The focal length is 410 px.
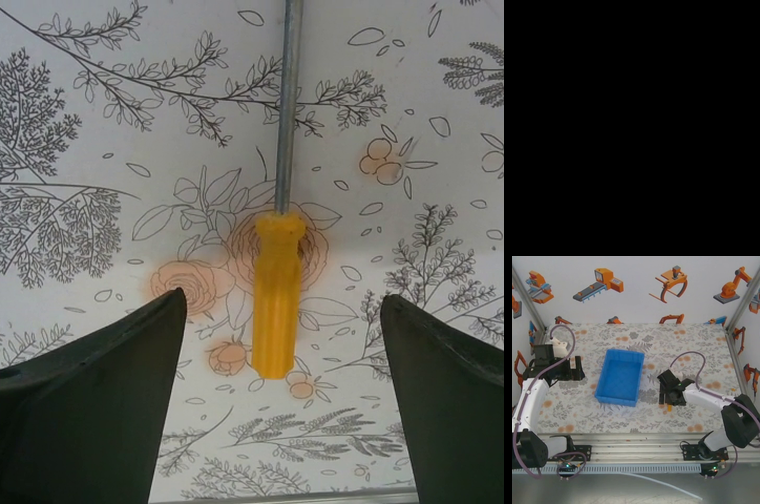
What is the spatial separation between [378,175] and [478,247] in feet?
0.17

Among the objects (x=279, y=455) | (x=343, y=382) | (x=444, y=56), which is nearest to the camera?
(x=444, y=56)

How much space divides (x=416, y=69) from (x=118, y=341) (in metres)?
0.12

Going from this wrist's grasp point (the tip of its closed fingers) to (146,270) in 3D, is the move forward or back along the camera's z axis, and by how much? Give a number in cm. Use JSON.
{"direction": "forward", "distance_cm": 1.8}

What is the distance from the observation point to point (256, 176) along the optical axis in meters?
0.15

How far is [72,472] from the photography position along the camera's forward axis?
0.254 feet

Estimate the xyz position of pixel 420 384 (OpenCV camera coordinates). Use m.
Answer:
(0.044, 0.034, 0.104)

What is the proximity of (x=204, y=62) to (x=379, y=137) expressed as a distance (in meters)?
0.06

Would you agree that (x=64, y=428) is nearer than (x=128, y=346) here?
Yes

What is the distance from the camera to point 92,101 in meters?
0.14

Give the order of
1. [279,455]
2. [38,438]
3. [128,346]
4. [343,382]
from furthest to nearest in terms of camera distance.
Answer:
[279,455], [343,382], [128,346], [38,438]

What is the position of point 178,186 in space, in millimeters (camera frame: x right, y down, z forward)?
(-26, -24, 151)

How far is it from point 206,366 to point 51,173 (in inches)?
3.96

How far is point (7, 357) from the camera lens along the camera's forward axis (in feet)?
0.63

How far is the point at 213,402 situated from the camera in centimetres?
19.8

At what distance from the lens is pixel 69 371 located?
80 millimetres

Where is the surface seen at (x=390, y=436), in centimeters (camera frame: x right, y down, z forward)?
(6.9, 9.3, 20.2)

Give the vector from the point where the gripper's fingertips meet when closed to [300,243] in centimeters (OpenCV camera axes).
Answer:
(0.8, -2.2, 0.9)

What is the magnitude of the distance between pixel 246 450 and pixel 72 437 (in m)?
0.15

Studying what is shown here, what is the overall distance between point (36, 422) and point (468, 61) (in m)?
0.15

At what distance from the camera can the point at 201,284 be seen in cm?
16.8

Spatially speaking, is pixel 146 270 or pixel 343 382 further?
pixel 343 382

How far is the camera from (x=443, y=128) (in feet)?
0.44

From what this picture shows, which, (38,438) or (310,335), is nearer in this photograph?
(38,438)

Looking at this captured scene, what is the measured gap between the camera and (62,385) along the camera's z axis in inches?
2.88

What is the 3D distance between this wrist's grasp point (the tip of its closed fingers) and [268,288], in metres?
0.009

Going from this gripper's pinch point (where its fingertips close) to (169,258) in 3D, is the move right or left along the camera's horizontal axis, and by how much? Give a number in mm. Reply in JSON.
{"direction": "left", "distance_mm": 43}
